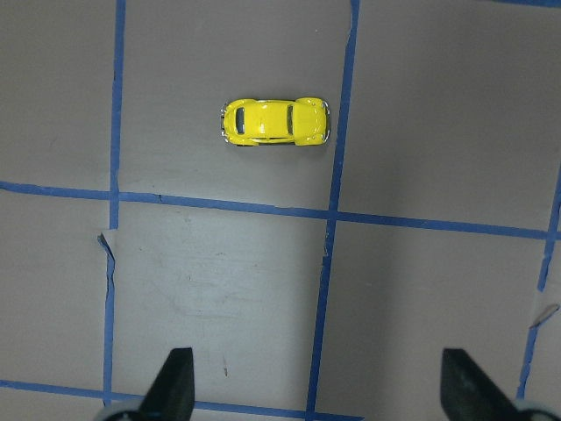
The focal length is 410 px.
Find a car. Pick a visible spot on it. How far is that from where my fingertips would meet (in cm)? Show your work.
Where the fingertips would meet: pixel (314, 357), depth ~ 16.0 cm
Car: pixel (299, 122), depth ~ 40.4 cm
Ahead = object depth - fingertip depth = 40.4 - 16.0 = 24.4 cm
Right of the fingertips ~ 0.3 cm
Down from the fingertips ~ -14.6 cm
Distance = sqrt(ahead**2 + right**2 + down**2) = sqrt(24.4**2 + 0.3**2 + (-14.6)**2) = 28.4 cm
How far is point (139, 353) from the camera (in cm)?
47.3
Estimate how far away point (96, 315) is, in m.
0.467
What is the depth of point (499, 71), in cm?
42.4
